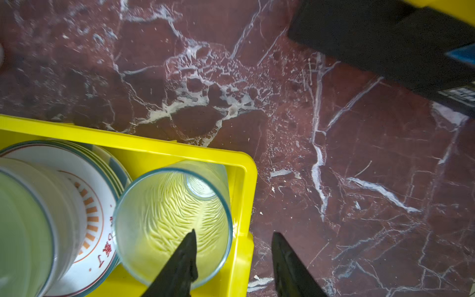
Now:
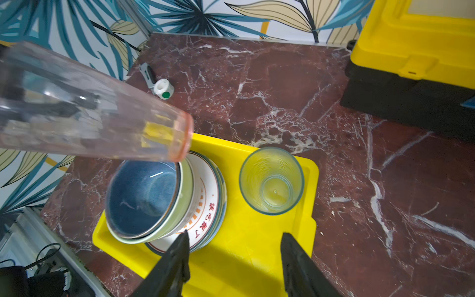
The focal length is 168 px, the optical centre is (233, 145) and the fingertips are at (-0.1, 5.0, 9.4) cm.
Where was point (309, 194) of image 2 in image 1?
[245, 201]
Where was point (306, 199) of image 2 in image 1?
[243, 210]
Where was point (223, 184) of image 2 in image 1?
[126, 182]
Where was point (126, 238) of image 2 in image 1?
out of view
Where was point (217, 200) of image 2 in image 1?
[116, 209]
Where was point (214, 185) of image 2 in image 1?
[109, 194]
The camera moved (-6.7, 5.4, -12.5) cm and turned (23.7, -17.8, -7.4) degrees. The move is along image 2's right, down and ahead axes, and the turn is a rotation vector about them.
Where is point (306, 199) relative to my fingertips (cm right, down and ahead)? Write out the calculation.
Same point in image 1: (243, 210)
Lens distortion: small
With the camera's turn undone = (243, 210) rotated by (-23.7, 17.8, 7.4) degrees = (294, 328)
Disparity in y = 328 − 199 = 129 px
Pixels from centre = 328 − 145 = 183 px
Depth = (focal length × move down − pixels from centre × move ahead) / disparity = (168 × 5.4 − 183 × (-12.5)) / 129 = (907.2 − (-2287.5)) / 129 = 3194.7 / 129 = 24.8 cm
Right of the camera ≈ 10.9 cm
Down from the camera ≈ 7.6 cm
Offset = (right, down, depth) − fingertips = (10.9, 7.6, 24.8) − (-0.1, 5.0, 9.4) = (11.0, 2.6, 15.4) cm
Between the fingers? no
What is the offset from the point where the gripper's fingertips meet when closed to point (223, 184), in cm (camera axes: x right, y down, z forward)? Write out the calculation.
Same point in image 1: (126, 182)
Lens distortion: small
With the camera's turn undone = (126, 182) rotated by (-23.7, 17.8, 7.4) degrees = (170, 242)
Disparity in y = 242 − 184 = 58 px
Pixels from centre = 242 − 145 = 97 px
Depth = (focal length × move down − pixels from centre × move ahead) / disparity = (168 × 5.4 − 97 × (-12.5)) / 58 = (907.2 − (-1212.5)) / 58 = 2119.7 / 58 = 36.5 cm
Right of the camera ≈ -2.0 cm
Down from the camera ≈ 7.9 cm
Offset = (right, down, depth) − fingertips = (-2.0, 7.9, 36.5) − (-0.1, 5.0, 9.4) = (-1.9, 2.9, 27.1) cm
Between the fingers? no
